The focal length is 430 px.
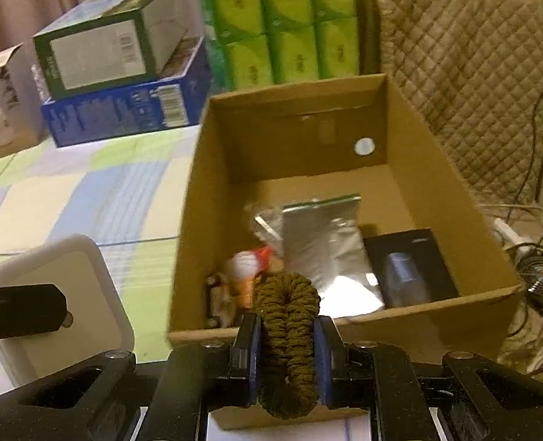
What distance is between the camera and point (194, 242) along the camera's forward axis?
0.338 metres

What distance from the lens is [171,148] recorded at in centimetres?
66.7

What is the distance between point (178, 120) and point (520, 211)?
76.5 centimetres

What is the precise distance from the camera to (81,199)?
60.0 centimetres

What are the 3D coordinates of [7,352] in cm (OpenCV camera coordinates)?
(-10.1, 5.0, 13.9)

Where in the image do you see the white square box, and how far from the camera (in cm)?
(78, 278), 18.4 cm

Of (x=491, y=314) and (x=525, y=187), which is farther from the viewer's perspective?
(x=525, y=187)

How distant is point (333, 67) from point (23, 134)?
0.595 meters

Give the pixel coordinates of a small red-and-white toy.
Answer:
(247, 269)

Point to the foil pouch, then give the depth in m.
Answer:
[323,243], 0.366 m

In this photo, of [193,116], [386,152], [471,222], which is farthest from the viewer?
[193,116]

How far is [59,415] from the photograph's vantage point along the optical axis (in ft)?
0.202

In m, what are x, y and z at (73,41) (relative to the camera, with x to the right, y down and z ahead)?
(-0.318, -0.286, 0.606)

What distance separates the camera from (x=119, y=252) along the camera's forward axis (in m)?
0.503

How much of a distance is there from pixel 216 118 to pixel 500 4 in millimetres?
617

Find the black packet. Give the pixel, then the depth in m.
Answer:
(410,267), 0.361 m

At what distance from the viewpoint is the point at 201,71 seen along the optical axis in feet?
2.460

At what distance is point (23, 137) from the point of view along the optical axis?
739 millimetres

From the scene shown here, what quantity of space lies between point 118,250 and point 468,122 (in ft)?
2.347

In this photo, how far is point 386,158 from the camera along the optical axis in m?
0.552

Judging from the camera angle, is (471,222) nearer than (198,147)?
Yes
